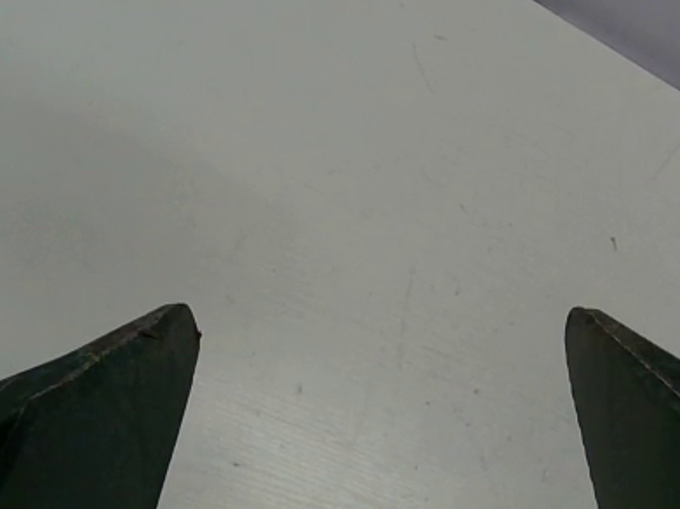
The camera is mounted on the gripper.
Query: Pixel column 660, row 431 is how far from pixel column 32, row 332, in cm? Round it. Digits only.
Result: 33
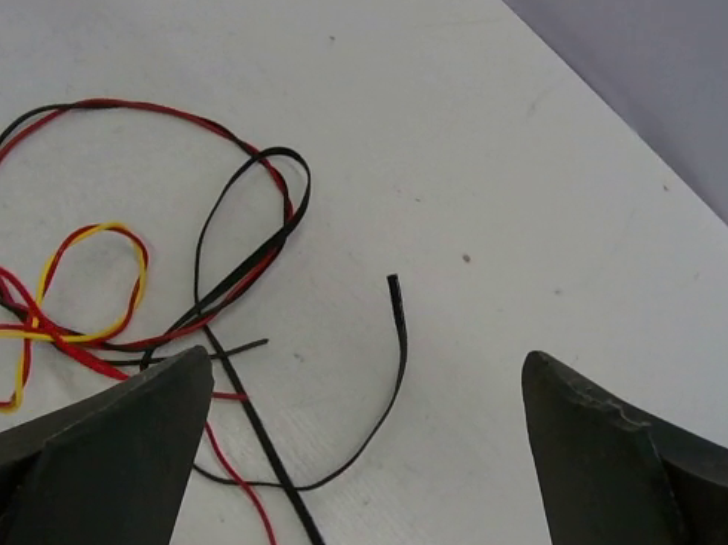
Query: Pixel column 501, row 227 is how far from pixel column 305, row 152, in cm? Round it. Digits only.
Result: 15
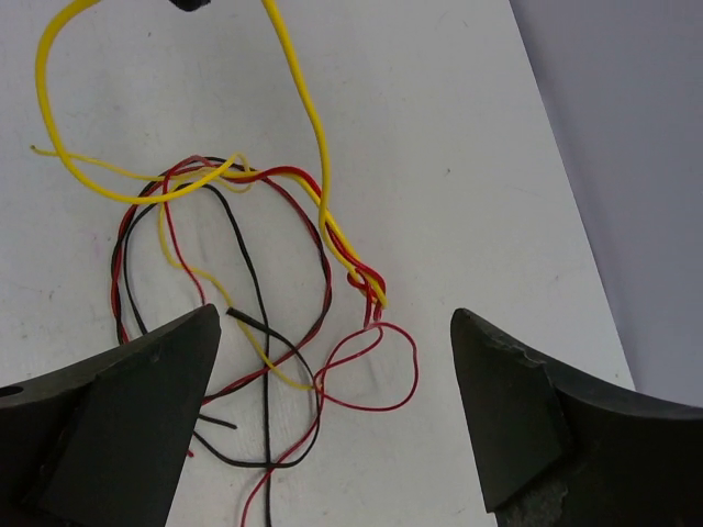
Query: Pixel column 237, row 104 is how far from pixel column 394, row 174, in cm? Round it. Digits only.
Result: 16
